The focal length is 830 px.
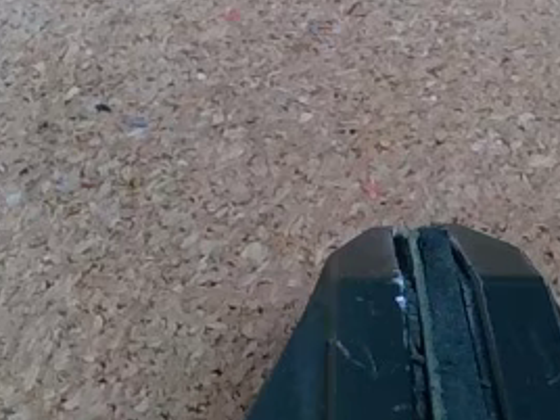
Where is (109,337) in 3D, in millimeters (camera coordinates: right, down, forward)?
(-21, 16, 104)

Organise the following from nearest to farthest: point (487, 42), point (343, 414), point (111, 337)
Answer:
point (343, 414) → point (111, 337) → point (487, 42)

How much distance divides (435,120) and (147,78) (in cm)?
4.6

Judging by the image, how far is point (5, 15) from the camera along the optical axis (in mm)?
143

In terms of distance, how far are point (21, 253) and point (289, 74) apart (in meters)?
0.050

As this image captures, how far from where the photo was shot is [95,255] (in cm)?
11.1

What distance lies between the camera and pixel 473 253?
0.283 ft

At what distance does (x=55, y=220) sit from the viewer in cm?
11.5

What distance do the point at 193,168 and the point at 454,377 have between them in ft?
0.205

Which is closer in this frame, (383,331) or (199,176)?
(383,331)

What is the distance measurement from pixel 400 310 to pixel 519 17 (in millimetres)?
83

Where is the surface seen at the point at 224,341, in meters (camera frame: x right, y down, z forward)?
(-0.007, 0.016, 0.103)

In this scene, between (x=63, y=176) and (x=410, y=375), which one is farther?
(x=63, y=176)

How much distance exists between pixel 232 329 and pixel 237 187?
0.023 m

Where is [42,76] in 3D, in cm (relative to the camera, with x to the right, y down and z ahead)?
(-3.8, -2.1, 13.4)

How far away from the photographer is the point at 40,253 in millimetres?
112

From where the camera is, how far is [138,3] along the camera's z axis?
5.70 inches

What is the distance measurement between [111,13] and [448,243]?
0.080 metres

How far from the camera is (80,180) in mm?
120

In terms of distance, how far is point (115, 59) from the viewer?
13.6 centimetres

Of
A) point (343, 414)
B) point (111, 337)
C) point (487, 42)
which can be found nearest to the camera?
point (343, 414)

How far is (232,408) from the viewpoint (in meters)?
0.097

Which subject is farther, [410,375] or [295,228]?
[295,228]
